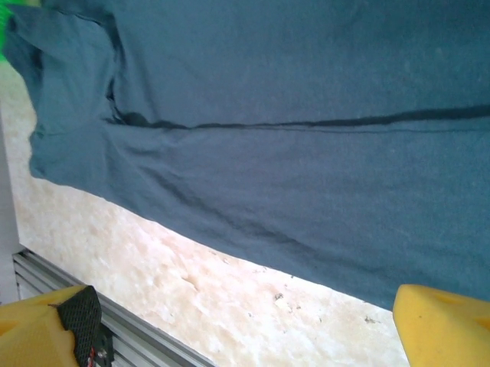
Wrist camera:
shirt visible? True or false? True.
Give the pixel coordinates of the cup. I can't tell, because I don't see any cup.
